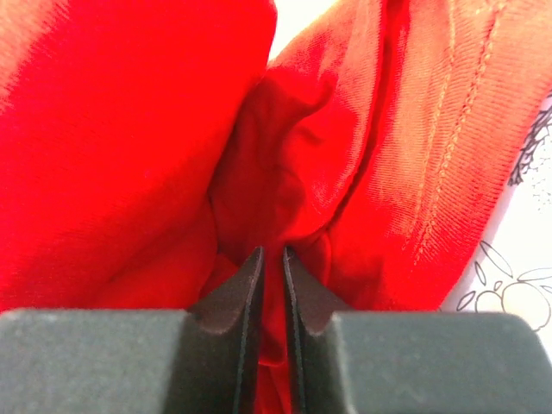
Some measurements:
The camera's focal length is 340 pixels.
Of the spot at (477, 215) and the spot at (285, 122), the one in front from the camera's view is the spot at (477, 215).
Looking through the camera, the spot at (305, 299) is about 0.09 metres away.
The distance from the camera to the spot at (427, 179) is 0.08 metres.
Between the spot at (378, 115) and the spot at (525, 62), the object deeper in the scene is the spot at (378, 115).
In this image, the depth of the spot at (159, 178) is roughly 0.09 metres.
